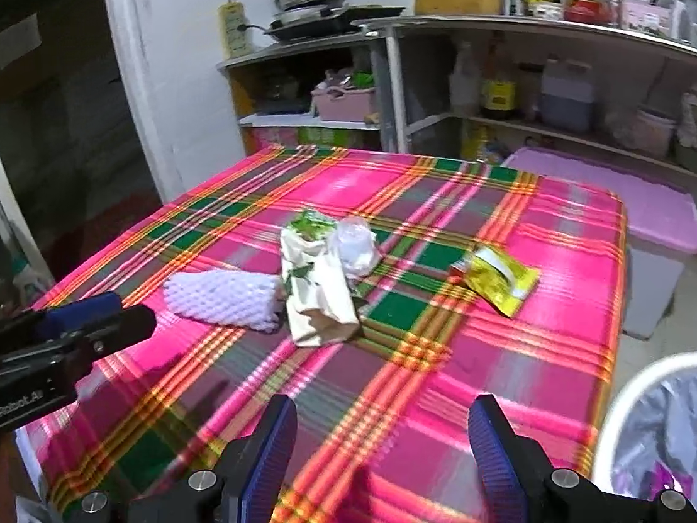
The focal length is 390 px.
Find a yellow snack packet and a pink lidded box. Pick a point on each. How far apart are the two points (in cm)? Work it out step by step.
Yellow snack packet: at (499, 275), depth: about 26.7 cm
Pink lidded box: at (634, 200), depth: about 75.5 cm
Difference across the image: about 57.4 cm
Depth difference = 75.5 - 26.7 = 48.8 cm
Straight-line distance = sqrt(difference across the image^2 + depth difference^2) = sqrt(57.4^2 + 48.8^2) = 75.3 cm
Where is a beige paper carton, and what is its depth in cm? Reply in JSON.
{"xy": [319, 294], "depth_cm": 25.3}
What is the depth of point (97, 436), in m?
0.213
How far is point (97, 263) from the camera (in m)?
0.411
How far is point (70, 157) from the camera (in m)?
2.133
